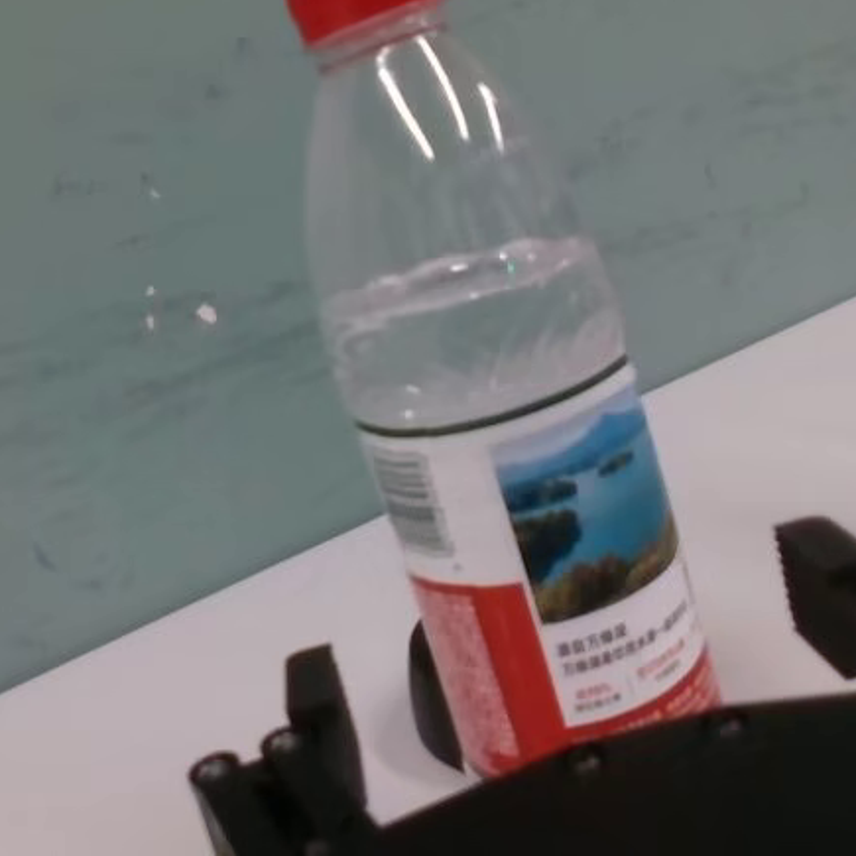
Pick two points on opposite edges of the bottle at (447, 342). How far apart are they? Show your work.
Real span: about 6.2 cm
Edges: (337, 377), (613, 290)
Span in pixels = sqrt((613 - 337)^2 + (377 - 290)^2) = 289 px
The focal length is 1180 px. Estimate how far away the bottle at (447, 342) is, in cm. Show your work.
Depth = focal length * real span / span in pixels = 1180 * 6.2 / 289 = 25.3 cm
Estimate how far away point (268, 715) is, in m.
0.424
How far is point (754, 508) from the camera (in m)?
0.470
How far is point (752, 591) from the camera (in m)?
0.409
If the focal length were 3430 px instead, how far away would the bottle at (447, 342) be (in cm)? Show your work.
Depth = focal length * real span / span in pixels = 3430 * 6.2 / 289 = 73.6 cm
